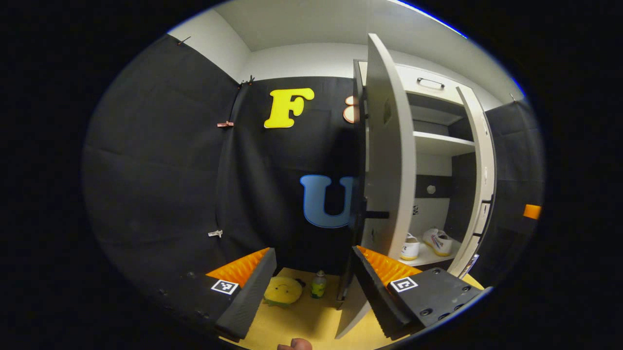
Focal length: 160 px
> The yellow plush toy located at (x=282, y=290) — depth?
0.488 m
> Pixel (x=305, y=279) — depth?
0.707 m
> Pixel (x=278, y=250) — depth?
0.831 m
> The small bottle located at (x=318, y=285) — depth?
0.518 m
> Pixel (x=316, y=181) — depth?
0.832 m
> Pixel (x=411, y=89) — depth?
0.340 m
